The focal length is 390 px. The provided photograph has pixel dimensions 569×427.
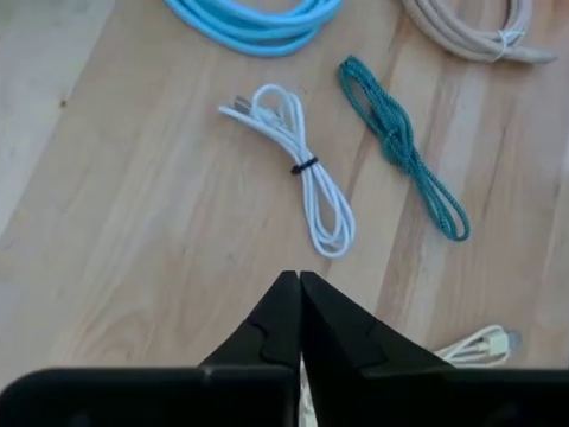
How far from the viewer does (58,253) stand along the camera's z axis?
0.210 meters

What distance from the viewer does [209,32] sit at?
25.0 cm

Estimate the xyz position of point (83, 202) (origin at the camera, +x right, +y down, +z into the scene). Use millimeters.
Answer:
(-118, -7, 217)

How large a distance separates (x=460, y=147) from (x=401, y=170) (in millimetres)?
61

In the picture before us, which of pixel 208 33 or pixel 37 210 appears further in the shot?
pixel 208 33

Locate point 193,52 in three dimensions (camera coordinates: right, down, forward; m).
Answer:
(-0.060, -0.106, 0.250)

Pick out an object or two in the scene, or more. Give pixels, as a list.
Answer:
- white cable (300, 166)

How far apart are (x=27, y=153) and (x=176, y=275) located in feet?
0.363

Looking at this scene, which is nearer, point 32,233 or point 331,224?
point 32,233

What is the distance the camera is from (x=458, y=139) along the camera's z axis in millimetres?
314

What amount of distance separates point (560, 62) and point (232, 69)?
1.006ft

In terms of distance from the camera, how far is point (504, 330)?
298 mm

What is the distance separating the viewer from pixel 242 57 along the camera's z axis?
10.28 inches

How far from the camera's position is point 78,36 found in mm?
227

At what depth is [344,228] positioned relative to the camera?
25.0cm

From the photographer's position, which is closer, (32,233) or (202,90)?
(32,233)

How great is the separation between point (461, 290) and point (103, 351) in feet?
0.831

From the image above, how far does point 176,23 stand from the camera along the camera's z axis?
0.249 m
